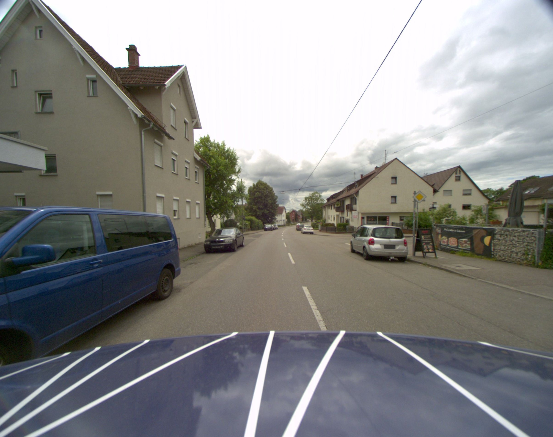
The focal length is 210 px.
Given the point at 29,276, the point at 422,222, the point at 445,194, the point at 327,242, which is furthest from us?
the point at 445,194

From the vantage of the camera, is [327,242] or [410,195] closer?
[327,242]

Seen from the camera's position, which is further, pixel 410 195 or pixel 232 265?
pixel 410 195

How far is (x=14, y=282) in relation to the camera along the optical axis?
1807 mm

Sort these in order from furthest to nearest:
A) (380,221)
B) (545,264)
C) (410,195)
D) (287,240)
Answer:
(380,221), (410,195), (287,240), (545,264)

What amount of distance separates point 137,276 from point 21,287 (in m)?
1.70

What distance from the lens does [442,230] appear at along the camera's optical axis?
11.2m

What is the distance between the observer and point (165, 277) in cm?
473

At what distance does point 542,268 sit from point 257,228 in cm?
4937

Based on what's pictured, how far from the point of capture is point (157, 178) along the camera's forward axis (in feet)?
38.0

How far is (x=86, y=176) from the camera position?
10.0m

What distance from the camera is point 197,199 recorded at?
56.9ft

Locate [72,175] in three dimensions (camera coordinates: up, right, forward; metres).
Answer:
(2.05, -9.87, 10.01)

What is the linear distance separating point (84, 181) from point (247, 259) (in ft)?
28.8

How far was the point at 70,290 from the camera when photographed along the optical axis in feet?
7.95

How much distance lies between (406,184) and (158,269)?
111 ft

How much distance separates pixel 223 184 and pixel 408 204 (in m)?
27.1

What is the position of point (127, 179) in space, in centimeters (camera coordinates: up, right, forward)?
(187, -725, 1004)

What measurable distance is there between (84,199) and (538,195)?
77.5 m

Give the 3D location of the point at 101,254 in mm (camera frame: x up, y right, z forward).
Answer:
(-518, -2522, 2930)

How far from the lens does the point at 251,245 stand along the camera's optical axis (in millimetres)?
16689

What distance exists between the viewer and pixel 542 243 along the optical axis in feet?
22.3

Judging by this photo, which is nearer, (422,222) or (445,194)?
(422,222)
